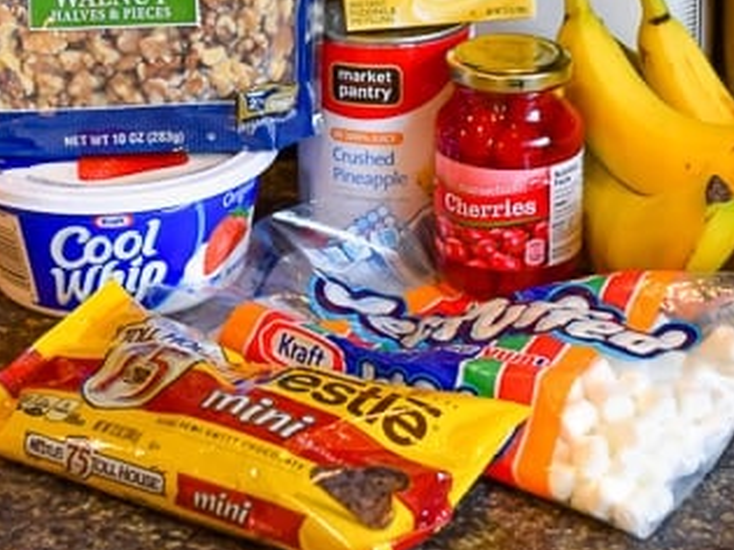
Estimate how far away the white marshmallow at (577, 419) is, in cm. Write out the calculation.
Opposite edges: (579, 400), (579, 437)
Physical size ≈ 1.8 cm
Size in the image = 437 − 400 = 37 px
Focal length ≈ 1910 px
Distance from the camera = focal length × physical size ÷ size in the image = 1910 × 1.8 ÷ 37 = 92.9 cm
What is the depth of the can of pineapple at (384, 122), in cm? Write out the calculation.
Opposite edges: (392, 30), (346, 225)
Physical size ≈ 11.8 cm
Size in the image = √((392 − 346)² + (225 − 30)²) = 200 px
Distance from the camera = focal length × physical size ÷ size in the image = 1910 × 11.8 ÷ 200 = 112.7 cm
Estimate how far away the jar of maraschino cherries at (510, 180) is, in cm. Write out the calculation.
Opposite edges: (513, 34), (507, 294)
Physical size ≈ 14.5 cm
Size in the image = √((513 − 507)² + (294 − 34)²) = 260 px
Distance from the camera = focal length × physical size ÷ size in the image = 1910 × 14.5 ÷ 260 = 106.5 cm
